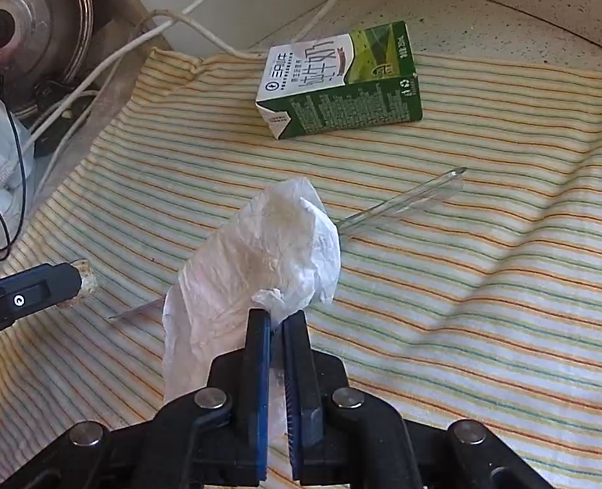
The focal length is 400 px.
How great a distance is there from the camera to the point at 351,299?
0.199 meters

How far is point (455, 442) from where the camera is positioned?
0.218 feet

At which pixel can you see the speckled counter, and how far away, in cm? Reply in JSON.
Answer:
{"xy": [524, 0], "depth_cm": 27.5}

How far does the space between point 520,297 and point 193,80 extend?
0.345 meters

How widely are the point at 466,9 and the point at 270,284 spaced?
35.0cm

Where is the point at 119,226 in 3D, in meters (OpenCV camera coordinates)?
(-0.141, -0.012, 0.288)

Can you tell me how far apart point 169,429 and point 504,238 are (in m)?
0.179

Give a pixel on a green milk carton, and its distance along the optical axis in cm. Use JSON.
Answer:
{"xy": [340, 84], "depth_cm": 22.8}

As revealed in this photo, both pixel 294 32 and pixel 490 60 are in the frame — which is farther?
pixel 294 32

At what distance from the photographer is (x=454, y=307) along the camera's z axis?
179mm

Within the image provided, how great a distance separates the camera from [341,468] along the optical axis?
6.7 centimetres

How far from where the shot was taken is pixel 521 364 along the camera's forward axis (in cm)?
14.5

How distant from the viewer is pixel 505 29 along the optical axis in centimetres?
28.3

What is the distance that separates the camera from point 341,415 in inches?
2.99

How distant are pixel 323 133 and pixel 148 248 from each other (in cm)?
14.7

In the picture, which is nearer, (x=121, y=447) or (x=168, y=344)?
(x=121, y=447)

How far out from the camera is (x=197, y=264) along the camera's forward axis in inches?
5.46

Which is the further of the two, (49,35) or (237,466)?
(49,35)

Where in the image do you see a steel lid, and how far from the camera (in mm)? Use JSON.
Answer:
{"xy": [8, 26], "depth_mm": 388}

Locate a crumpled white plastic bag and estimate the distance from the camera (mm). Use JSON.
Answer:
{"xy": [266, 258], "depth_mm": 128}

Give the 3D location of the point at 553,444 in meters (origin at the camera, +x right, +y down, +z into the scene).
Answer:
(0.102, 0.081, 0.120)
